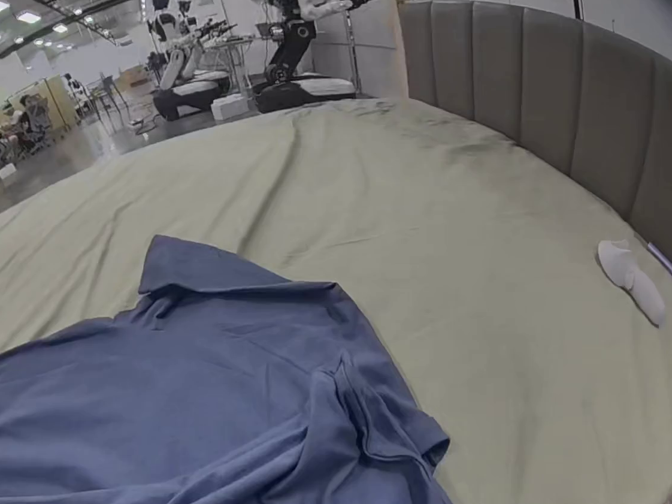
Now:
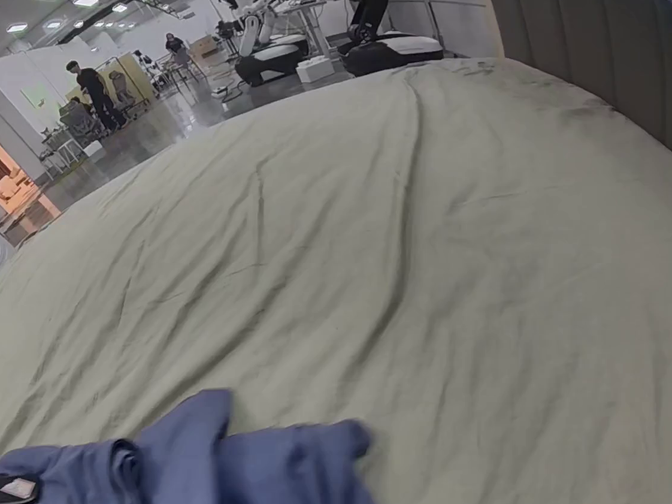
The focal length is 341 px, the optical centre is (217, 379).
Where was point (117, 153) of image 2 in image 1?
[29, 179]
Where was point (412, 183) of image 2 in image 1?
[255, 232]
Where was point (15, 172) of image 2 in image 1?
out of view
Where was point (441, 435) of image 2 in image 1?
out of view
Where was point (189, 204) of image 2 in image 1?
[46, 251]
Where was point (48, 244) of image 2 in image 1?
out of view
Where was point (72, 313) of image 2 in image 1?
out of view
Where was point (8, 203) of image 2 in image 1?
out of view
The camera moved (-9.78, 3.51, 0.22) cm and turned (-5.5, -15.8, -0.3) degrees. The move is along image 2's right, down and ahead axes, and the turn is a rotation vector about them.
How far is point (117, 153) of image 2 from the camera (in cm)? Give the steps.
Same point in image 1: (29, 179)
Lens distortion: too large to triangulate
Depth by eye ≈ 376.4 cm
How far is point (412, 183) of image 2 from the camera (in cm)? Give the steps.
Same point in image 1: (255, 232)
Lens distortion: too large to triangulate
Depth by eye ≈ 33.8 cm
